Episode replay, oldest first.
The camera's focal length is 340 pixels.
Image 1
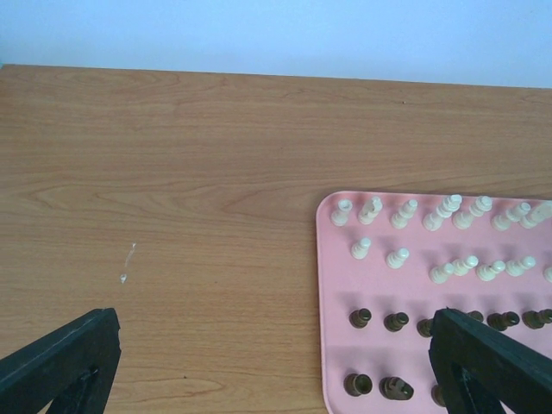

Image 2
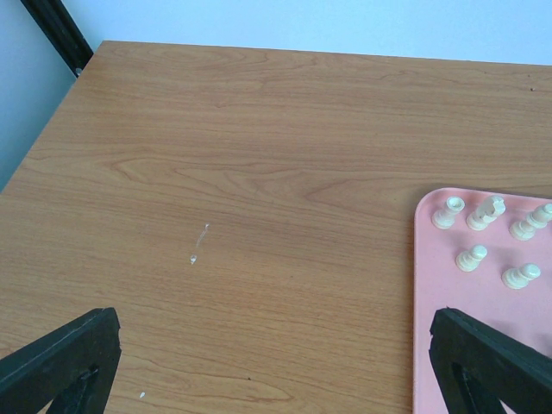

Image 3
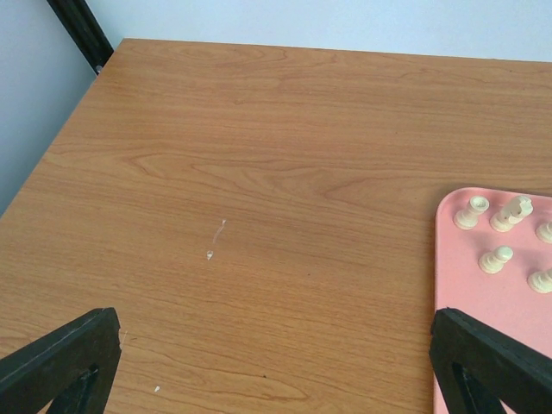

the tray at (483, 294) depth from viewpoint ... 25.2 cm
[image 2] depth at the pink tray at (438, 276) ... 26.7 cm
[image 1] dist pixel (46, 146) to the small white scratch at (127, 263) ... 18.3 cm
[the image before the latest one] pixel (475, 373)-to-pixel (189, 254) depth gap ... 21.7 cm
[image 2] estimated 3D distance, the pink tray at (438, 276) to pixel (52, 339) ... 26.6 cm
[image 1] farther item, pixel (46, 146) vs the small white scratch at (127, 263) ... Pixel (46, 146)
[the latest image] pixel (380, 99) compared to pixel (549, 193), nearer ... Pixel (549, 193)
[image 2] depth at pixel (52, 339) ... 7.2 cm
